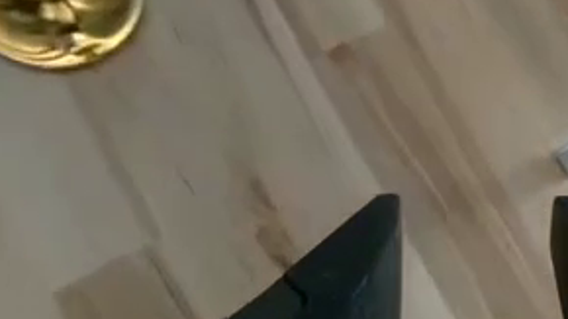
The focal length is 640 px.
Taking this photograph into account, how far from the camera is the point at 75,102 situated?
28.4cm

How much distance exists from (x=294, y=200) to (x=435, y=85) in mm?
87

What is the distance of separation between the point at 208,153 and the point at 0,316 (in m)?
0.094

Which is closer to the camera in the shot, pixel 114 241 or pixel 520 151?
pixel 114 241

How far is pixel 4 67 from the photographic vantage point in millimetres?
285

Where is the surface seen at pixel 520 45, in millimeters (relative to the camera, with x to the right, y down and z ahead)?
(121, -58, 307)

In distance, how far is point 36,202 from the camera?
275 mm

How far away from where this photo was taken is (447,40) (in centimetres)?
30.5

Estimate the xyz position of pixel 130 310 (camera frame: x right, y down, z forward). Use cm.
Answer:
(-5.7, 5.8, 26.9)

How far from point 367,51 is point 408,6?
3.3cm

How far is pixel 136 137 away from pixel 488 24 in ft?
0.575

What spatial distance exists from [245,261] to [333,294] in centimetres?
20.8

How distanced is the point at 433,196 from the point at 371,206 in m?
0.195

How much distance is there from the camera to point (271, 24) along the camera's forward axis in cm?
29.8

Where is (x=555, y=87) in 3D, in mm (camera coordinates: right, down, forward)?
(138, -37, 304)

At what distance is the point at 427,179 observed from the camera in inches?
11.37

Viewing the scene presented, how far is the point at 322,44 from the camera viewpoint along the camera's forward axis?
0.299 m

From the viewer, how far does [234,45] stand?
295 millimetres

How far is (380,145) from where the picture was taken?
11.44 inches
